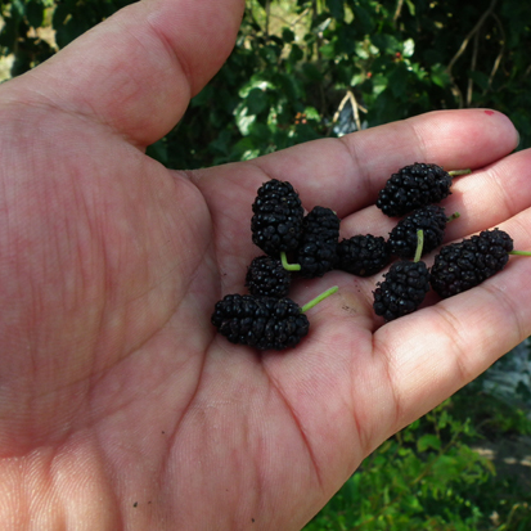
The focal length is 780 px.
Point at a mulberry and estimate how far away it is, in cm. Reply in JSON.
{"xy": [475, 261], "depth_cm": 21.9}
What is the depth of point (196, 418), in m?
0.183
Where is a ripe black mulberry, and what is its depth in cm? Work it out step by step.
Location: (260, 322)
Edges: (212, 314), (309, 327)
Apparent size = √((309 - 212)² + (327 - 314)²) = 98 px
Physical size ≈ 2.5 cm
Distance = focal length · physical size / apparent size = 780 · 2.5 / 98 = 19.9 cm
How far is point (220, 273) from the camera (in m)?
0.225
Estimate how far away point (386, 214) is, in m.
0.247
